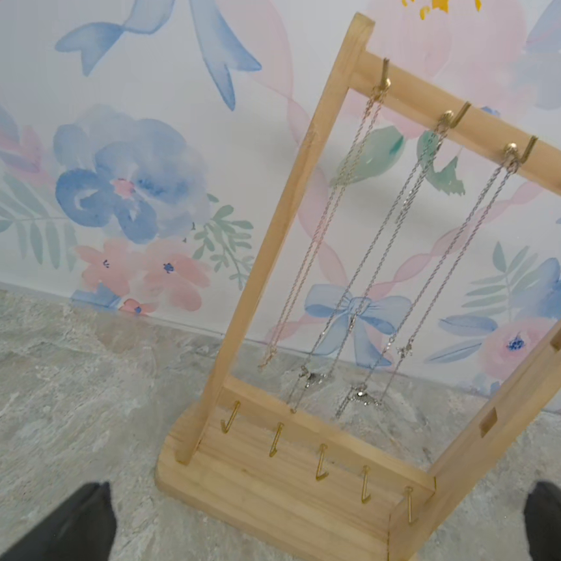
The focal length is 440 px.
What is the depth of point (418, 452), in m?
0.515
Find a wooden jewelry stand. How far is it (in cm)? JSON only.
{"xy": [327, 497], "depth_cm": 41.5}
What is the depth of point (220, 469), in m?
0.397
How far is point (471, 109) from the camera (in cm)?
24.9
